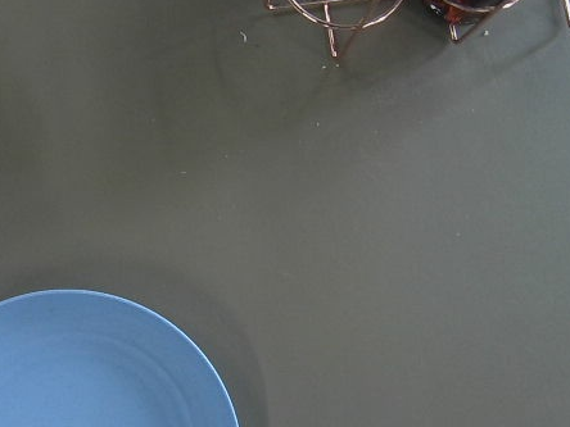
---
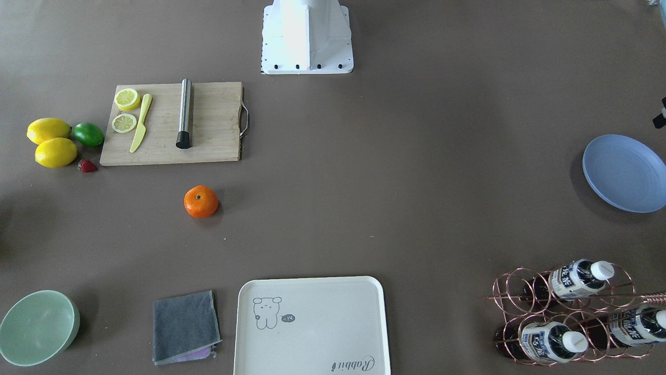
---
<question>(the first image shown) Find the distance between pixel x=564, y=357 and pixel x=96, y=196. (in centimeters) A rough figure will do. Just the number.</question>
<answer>35</answer>
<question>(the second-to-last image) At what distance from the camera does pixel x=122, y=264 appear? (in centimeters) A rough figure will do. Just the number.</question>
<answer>40</answer>
